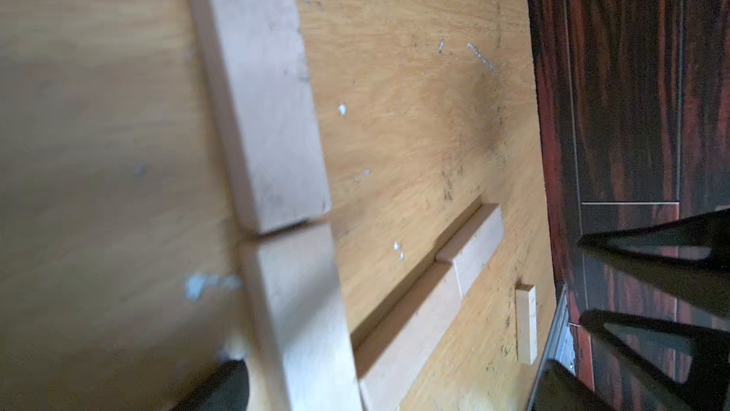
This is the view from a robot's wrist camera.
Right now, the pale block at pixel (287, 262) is 4.6 cm from the gripper tips.
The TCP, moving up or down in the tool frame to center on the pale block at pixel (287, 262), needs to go 2.8 cm up.
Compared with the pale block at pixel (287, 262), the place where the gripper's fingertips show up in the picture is lower.
